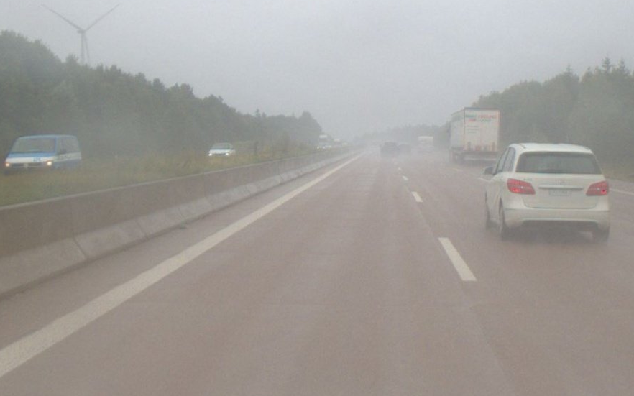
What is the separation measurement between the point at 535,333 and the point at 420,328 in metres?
1.05

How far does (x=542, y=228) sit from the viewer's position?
16849 mm

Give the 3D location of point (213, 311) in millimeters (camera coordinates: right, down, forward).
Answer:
(-934, 978, 10697)

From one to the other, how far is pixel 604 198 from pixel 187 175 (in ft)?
30.5

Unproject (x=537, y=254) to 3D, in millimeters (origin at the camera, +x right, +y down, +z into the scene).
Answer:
(3222, 781, 16829)

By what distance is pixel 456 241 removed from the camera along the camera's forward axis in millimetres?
18165

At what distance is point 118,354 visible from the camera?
8.57 m

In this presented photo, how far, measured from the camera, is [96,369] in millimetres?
7813

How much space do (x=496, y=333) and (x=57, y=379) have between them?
3624 millimetres

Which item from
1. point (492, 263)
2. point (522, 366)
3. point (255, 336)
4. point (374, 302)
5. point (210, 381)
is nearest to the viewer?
point (210, 381)

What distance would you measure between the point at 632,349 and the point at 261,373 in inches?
117

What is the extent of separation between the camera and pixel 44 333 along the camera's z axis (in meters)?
9.25

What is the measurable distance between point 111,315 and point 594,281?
28.4ft

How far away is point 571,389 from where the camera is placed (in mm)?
7172

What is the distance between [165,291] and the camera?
39.7ft

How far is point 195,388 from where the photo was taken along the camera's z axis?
743 cm

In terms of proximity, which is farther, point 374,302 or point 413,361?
point 374,302

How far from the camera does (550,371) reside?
26.1ft

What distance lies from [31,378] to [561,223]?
34.9ft

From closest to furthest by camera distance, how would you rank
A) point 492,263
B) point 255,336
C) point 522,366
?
point 522,366 < point 255,336 < point 492,263

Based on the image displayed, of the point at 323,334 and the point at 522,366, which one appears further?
the point at 323,334

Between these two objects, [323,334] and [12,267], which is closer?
[323,334]

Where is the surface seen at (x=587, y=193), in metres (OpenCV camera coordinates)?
(3.96, -0.06, 16.81)
